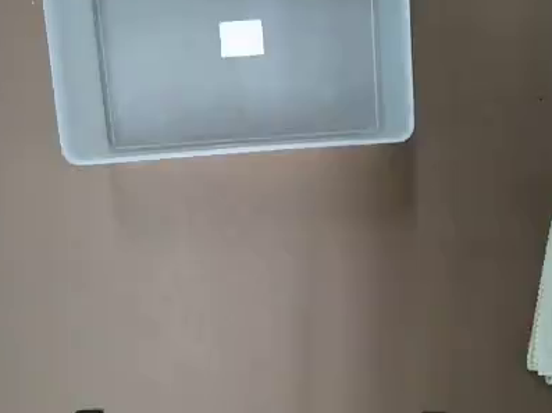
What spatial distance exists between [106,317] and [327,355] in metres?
0.257

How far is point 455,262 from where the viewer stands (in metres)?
0.602

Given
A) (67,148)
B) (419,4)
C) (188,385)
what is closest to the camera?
(67,148)

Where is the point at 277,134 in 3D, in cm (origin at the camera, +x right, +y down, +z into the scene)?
(0.2, -7.8, 59.8)

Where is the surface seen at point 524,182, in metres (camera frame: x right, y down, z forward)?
(0.277, -0.026, 0.593)

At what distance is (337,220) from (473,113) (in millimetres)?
189

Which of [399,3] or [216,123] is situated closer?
[399,3]

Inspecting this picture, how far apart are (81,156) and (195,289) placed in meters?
0.193

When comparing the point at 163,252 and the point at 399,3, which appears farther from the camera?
the point at 163,252

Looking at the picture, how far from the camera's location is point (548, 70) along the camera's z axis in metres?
0.583

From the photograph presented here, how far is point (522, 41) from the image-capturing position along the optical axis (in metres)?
0.582

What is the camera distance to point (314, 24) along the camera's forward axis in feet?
1.926

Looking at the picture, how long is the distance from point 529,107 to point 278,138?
0.276 meters

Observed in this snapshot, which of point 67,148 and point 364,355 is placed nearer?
point 67,148

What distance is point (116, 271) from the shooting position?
610 millimetres

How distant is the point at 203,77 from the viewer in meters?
0.595

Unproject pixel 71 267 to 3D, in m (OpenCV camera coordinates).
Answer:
(-0.229, 0.070, 0.610)

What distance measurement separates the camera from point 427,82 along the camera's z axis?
58.7 centimetres

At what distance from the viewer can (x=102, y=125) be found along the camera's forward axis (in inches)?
23.18

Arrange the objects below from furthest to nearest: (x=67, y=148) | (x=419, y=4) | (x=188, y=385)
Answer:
(x=188, y=385) → (x=419, y=4) → (x=67, y=148)

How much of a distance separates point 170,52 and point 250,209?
0.618 ft

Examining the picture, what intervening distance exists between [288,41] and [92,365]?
0.426 metres

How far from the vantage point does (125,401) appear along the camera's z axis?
2.039ft
